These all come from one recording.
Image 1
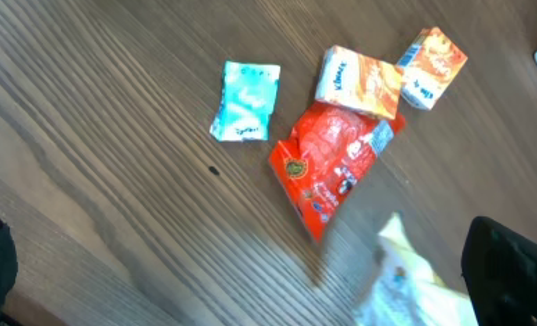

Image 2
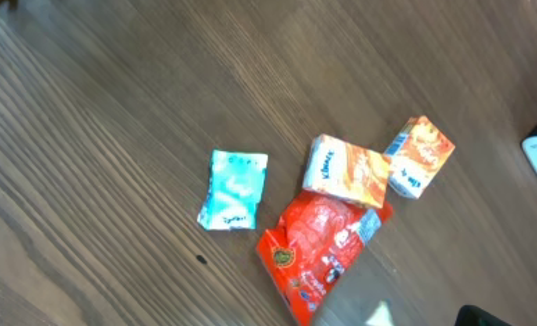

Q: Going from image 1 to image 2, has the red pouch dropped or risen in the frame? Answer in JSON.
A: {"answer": "dropped"}
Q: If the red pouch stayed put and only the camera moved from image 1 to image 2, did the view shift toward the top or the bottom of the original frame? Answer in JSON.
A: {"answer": "the top"}
